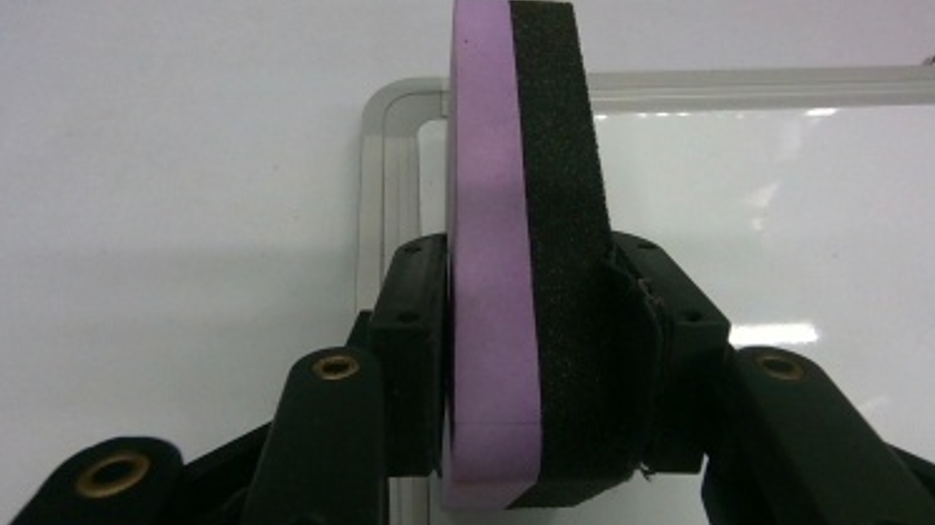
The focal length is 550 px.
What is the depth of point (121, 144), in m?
0.179
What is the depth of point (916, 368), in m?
0.137
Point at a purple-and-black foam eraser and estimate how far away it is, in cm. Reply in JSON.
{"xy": [524, 262], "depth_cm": 8.1}
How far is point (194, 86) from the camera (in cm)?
19.2
